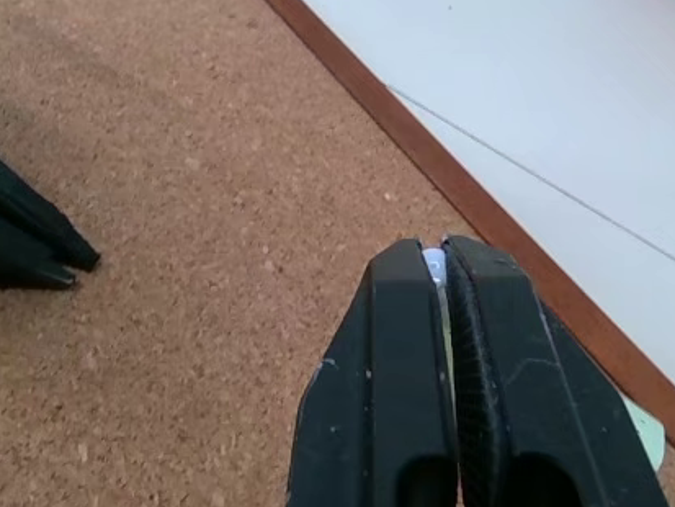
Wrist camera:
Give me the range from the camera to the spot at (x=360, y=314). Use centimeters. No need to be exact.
Looks like 8 cm.
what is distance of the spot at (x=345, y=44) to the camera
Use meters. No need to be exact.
Estimated at 0.32 m.
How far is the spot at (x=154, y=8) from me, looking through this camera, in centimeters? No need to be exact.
The spot at (x=154, y=8) sits about 29 cm away.
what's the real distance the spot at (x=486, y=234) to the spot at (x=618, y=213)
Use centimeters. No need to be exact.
I get 8 cm.
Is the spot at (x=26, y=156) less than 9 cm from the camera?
No.
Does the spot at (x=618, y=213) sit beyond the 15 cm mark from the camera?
Yes.
